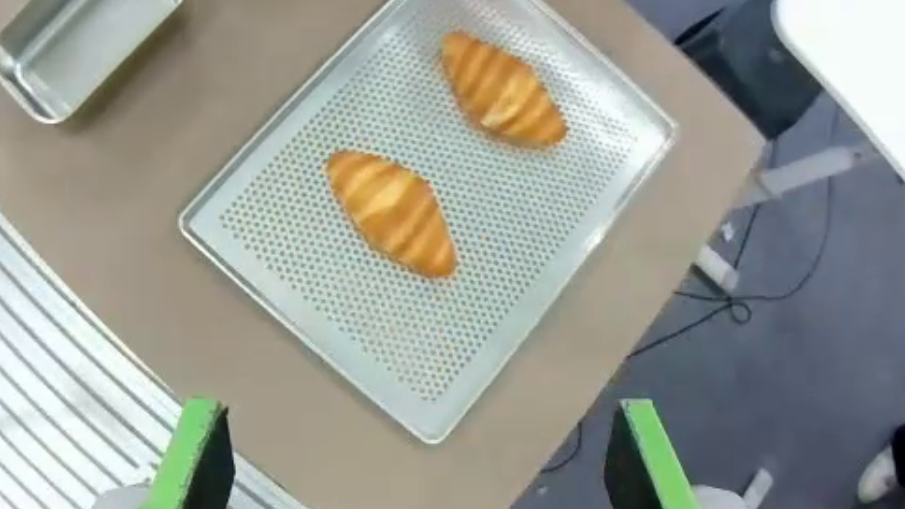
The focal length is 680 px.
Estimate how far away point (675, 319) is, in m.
1.584
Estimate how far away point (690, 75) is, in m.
0.696
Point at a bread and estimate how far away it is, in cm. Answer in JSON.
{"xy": [389, 201], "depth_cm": 56.8}
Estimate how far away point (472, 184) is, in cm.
63.5
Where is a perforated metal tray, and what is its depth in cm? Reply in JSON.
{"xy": [423, 345], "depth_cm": 60.2}
